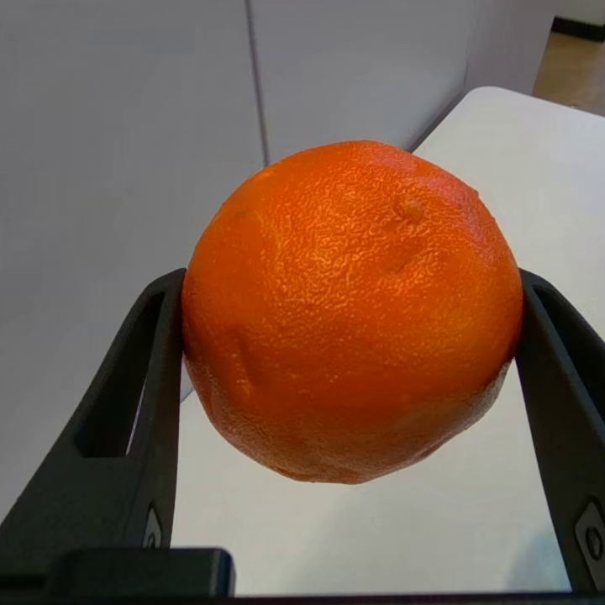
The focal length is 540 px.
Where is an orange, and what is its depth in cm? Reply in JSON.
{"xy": [353, 288], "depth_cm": 8.8}
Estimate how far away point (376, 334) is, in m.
0.088
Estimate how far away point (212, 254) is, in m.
0.102
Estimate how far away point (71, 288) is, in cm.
26.8
